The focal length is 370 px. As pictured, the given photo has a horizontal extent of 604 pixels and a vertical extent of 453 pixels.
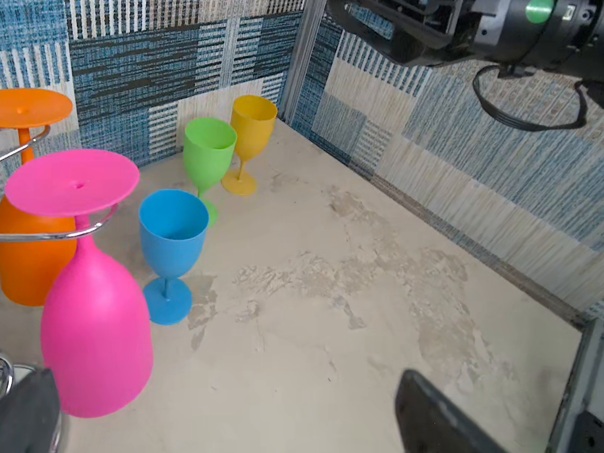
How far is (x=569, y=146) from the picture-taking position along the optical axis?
692 mm

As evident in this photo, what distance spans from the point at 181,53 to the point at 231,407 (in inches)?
22.08

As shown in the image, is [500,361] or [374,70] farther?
[374,70]

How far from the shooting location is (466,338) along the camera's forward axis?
0.663m

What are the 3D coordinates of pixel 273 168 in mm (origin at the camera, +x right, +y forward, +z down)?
(-69, 810, -123)

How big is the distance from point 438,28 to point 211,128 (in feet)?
1.370

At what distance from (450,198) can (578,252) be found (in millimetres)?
210

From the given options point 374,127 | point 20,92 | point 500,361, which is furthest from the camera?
point 374,127

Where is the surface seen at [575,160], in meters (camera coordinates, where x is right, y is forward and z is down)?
(0.429, 0.696, -0.107)

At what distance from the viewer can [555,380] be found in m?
0.665

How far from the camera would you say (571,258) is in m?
0.769

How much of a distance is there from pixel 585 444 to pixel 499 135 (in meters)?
0.439

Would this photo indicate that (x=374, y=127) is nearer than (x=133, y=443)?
No

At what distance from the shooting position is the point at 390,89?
825 mm

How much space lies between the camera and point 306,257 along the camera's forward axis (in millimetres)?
669

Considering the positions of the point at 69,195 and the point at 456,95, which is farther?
the point at 456,95

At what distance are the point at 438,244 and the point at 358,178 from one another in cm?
20.4

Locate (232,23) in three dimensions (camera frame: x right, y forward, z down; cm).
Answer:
(-14.2, 69.5, -38.7)

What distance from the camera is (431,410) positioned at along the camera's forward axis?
9.5 centimetres

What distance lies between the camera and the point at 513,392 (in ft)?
2.051

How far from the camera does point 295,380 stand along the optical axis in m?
0.519

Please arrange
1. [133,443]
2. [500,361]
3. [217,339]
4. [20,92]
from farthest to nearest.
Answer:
[500,361] → [217,339] → [133,443] → [20,92]

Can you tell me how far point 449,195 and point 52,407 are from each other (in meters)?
0.851
